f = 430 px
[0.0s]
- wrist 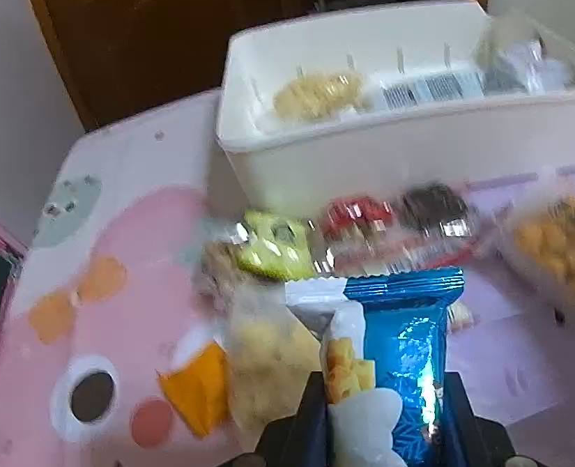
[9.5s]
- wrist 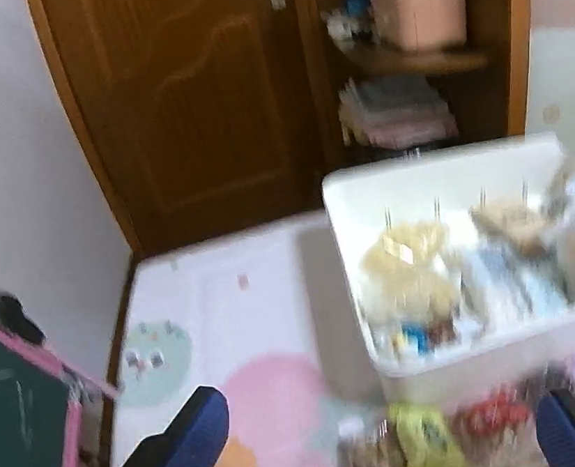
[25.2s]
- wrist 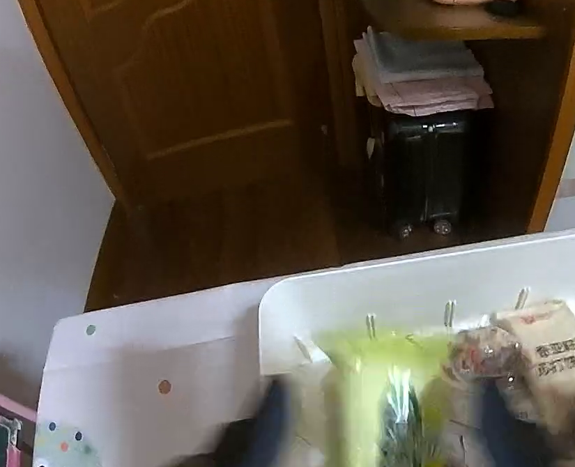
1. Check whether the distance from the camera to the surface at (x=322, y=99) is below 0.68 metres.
no
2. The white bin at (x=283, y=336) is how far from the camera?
around 0.270 metres
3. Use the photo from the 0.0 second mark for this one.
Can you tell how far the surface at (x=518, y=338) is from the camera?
around 0.222 metres
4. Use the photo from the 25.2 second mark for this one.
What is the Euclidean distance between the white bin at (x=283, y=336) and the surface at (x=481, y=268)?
around 0.138 metres
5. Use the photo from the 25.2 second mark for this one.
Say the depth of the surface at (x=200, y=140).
around 1.415 metres
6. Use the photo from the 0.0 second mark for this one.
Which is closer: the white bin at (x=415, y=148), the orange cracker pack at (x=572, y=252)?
the orange cracker pack
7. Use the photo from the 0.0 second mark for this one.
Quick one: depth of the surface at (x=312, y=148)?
around 0.274 metres
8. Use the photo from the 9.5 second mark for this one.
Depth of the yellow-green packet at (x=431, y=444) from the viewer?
around 0.254 metres
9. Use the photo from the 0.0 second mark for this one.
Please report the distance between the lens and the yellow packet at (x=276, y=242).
around 0.267 metres
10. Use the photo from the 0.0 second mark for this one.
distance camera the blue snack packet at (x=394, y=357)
around 0.097 metres
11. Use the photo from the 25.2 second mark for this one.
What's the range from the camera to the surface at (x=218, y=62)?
around 1.215 metres
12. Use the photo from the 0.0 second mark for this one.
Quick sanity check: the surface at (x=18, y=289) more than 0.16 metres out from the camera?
yes
